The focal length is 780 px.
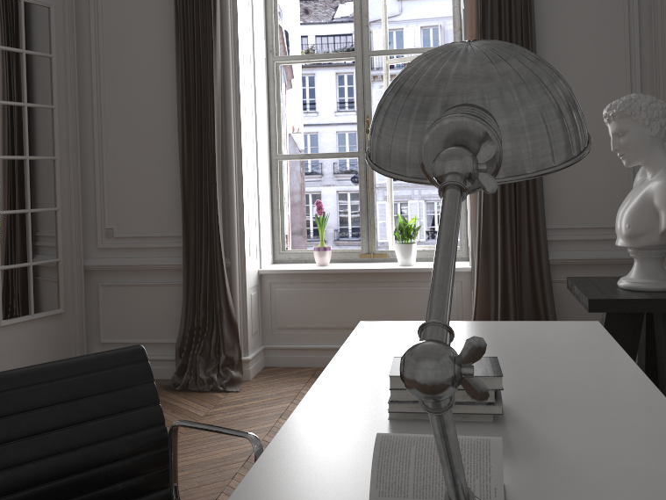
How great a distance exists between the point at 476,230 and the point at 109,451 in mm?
3356

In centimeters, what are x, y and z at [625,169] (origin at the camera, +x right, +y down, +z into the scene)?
(179, -49, 471)

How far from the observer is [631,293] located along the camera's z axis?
11.7 ft

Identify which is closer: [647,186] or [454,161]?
[454,161]

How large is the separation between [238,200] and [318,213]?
0.69 metres

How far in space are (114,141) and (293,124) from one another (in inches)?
137

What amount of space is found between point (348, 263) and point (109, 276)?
1.69 metres

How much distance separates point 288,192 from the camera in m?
8.58

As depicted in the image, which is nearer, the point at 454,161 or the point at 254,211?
the point at 454,161

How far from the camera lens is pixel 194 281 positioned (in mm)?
5146

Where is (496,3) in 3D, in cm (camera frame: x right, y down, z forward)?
(100, -151, 463)

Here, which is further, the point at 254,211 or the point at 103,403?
the point at 254,211

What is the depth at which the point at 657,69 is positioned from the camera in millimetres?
4495

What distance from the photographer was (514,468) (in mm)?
1513

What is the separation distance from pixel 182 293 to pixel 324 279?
3.21 feet

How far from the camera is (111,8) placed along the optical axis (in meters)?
5.18

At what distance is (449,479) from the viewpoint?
54cm

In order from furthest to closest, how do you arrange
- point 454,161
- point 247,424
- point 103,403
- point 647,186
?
1. point 247,424
2. point 647,186
3. point 103,403
4. point 454,161

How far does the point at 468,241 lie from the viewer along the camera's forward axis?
18.3 feet

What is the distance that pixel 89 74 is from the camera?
5.26 meters

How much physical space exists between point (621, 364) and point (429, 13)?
6.65 metres

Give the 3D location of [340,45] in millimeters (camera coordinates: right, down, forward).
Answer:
(78, -2261, 8429)

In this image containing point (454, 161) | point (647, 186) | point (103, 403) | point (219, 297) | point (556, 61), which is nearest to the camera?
point (454, 161)
